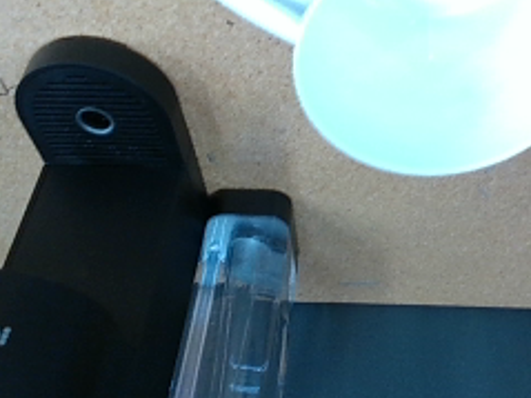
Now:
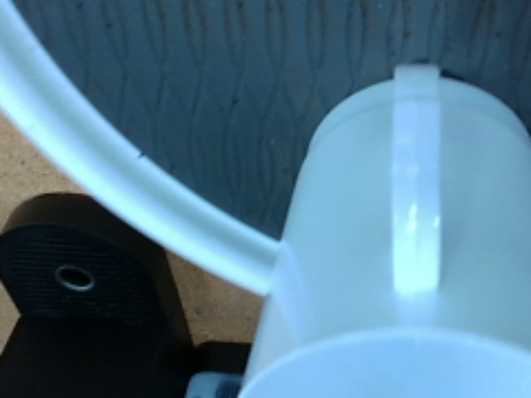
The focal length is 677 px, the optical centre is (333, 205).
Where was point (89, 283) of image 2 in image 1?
[109, 126]
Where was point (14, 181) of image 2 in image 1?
[30, 25]
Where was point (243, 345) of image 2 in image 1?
[253, 190]
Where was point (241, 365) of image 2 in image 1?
[253, 208]
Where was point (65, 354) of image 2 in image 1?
[91, 194]
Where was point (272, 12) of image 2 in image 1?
out of view
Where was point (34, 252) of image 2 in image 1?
[55, 94]
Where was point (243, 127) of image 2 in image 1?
out of view
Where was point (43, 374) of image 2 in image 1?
[73, 212]
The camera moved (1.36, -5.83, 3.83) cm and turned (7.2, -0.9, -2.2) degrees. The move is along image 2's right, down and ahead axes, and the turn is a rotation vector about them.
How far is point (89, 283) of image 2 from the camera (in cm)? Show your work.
In image 1: (109, 126)
Lens distortion: small
Corrected for the turn = (109, 126) rotated by (-7.2, 0.9, 2.2) degrees = (124, 203)
Disparity in y = 203 - 283 = -80 px
Pixels from centre = 203 - 205 = -2 px
Depth = (focal length * move down - pixels from centre * move ahead) / disparity = (677 * (-5.83) - (-2) * 3.83) / (-80) = (-3946.91 - (-7.66)) / (-80) = -3939.25 / (-80) = 49.2 cm
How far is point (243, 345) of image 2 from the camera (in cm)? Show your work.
In image 1: (253, 190)
Lens distortion: small
Corrected for the turn = (253, 190) rotated by (-7.2, 0.9, 2.2) degrees = (262, 272)
Disparity in y = 272 - 345 = -73 px
Pixels from centre = 272 - 205 = 67 px
Depth = (focal length * move down - pixels from centre * move ahead) / disparity = (677 * (-5.83) - 67 * 3.83) / (-73) = (-3946.91 - 256.61) / (-73) = -4203.52 / (-73) = 57.6 cm
